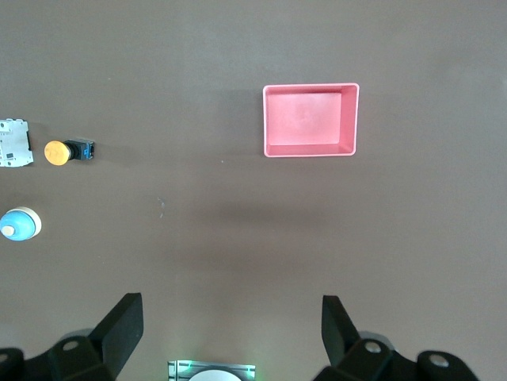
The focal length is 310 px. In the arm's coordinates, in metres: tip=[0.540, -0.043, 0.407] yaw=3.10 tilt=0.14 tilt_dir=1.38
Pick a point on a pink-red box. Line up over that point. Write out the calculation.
Pink-red box: at (310, 119)
Going straight down, the gripper lands at: (251, 168)
Error right in the image ≈ 0.104 m
Error up in the image ≈ 0.086 m
Image right, in the arm's axes = (cos(yaw), sin(yaw)) = (cos(3.10), sin(3.10)) = (-0.999, 0.042)
Image up, in the arm's axes = (-sin(yaw), cos(yaw)) = (-0.042, -0.999)
Move = error right × image right + error up × image up = 0.104 × (-0.999, 0.042) + 0.086 × (-0.042, -0.999) = (-0.108, -0.082) m
Goal = tip + move = (0.540, -0.043) + (-0.108, -0.082) = (0.432, -0.125) m
Distance to move = √((-0.108)² + (-0.082)²) = 0.136 m
Lined up already (within 0.02 m)? 0.136 ≥ 0.02, so no
